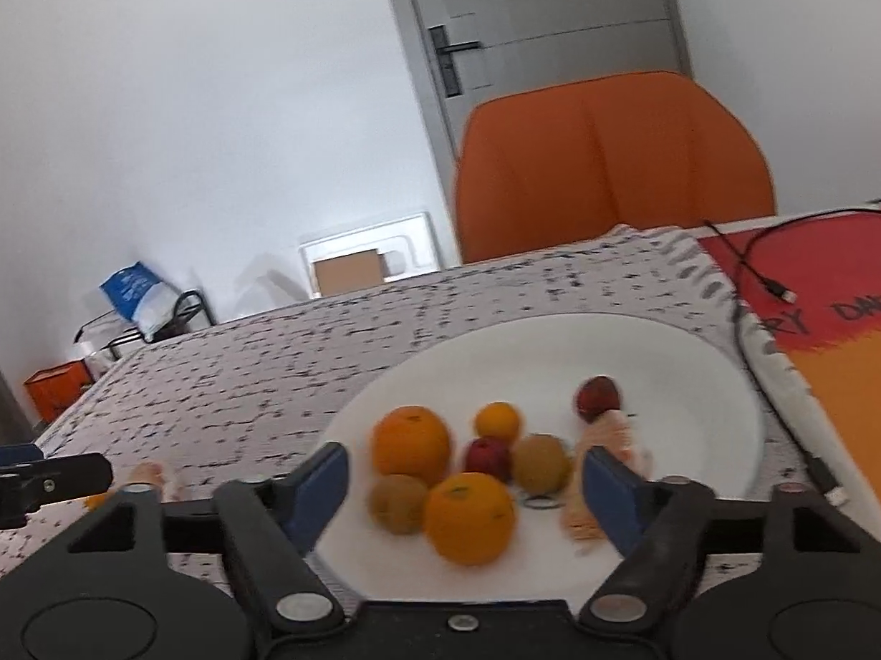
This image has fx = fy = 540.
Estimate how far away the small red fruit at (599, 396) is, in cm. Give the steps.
True span ≈ 2.3 cm
Edges: (575, 408), (617, 388)
Span in the image = sqrt((617 - 575)^2 + (408 - 388)^2) = 47 px
Depth = focal length * true span / span in the image = 540 * 2.3 / 47 = 26.4 cm
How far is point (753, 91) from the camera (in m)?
1.107
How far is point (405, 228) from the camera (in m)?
1.747
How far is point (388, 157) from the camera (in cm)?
166.4
